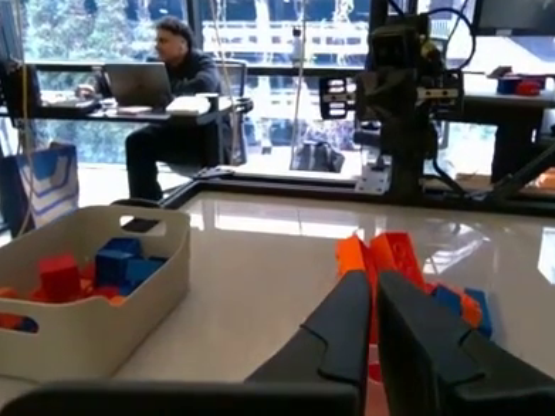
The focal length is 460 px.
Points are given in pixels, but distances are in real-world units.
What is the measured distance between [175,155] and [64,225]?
7.245 feet

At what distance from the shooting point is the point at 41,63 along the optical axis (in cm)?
341.7

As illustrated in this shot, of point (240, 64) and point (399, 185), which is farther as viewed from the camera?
point (240, 64)

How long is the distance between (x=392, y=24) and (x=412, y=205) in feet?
0.968

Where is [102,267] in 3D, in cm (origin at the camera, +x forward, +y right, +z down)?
(46.6, -17.0, 5.9)

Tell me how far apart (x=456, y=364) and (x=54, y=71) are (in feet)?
12.329

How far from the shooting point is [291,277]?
53.9 cm

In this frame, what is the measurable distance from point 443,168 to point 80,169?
3.161 meters

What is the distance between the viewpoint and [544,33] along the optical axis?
3.752 ft

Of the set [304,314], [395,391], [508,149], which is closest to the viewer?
[395,391]

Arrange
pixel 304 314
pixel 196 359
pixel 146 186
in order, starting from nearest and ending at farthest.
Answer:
pixel 196 359, pixel 304 314, pixel 146 186

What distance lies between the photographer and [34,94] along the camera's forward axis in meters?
2.269

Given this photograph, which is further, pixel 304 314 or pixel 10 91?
pixel 10 91

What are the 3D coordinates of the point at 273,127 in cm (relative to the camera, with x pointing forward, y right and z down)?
(331.1, -2.3, -57.6)

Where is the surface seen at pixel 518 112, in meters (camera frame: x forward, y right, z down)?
(0.964, 0.528, -0.208)

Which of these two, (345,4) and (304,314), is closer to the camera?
(304,314)

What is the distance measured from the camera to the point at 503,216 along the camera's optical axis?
0.697m

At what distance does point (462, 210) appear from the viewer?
72.7 centimetres

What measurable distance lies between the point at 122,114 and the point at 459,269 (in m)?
2.035

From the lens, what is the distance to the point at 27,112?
7.433 feet

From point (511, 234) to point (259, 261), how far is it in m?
0.364

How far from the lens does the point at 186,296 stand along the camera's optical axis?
0.505 meters

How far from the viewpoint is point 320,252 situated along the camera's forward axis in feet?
1.963
